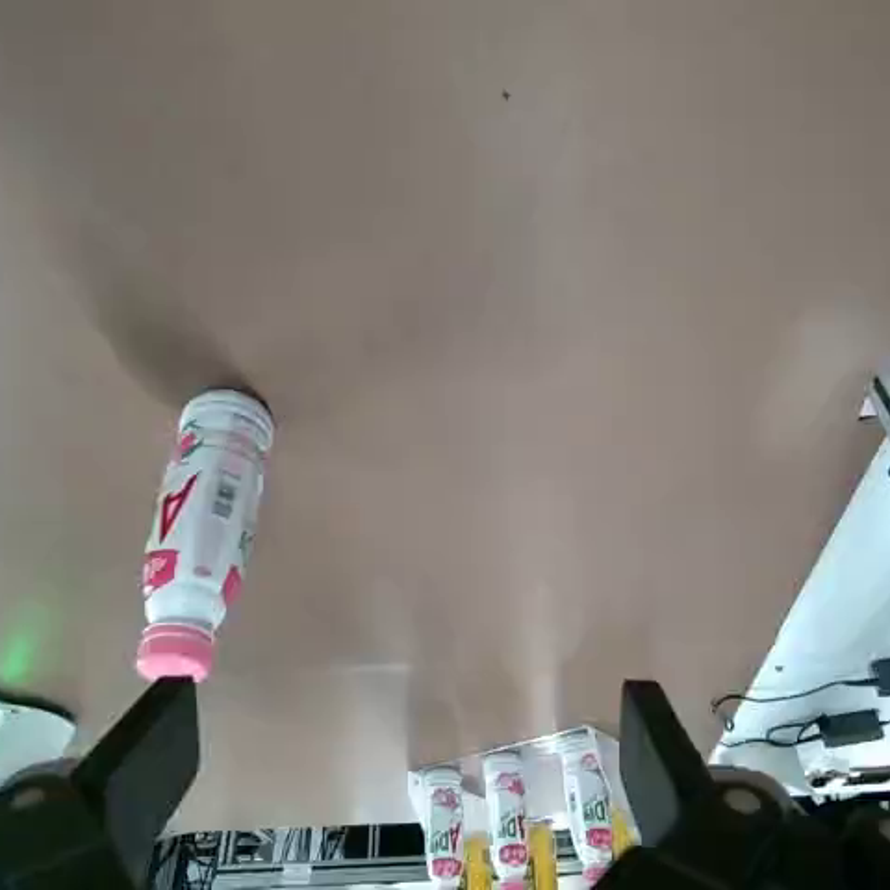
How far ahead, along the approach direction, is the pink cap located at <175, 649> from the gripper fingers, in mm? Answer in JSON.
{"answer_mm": 235}
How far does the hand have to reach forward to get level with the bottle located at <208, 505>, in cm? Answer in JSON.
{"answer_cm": 29.4}
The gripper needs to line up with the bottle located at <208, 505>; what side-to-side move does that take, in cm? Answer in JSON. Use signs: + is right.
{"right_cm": -15.0}
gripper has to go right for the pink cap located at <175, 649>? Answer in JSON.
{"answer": false}
